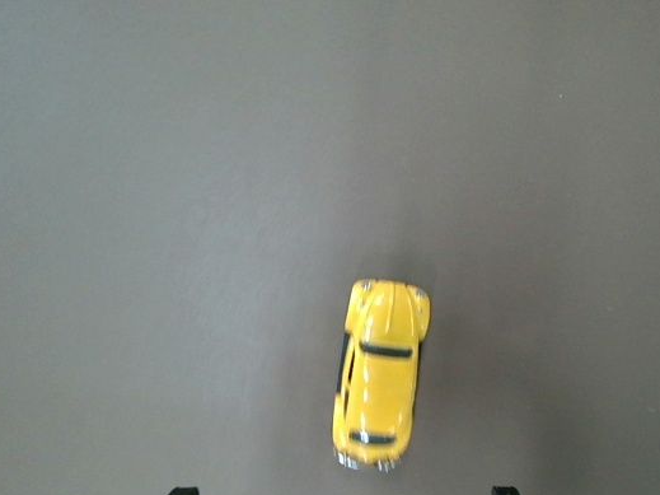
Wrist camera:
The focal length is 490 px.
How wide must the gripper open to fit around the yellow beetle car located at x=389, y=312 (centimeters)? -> Something like 4.3 centimeters.
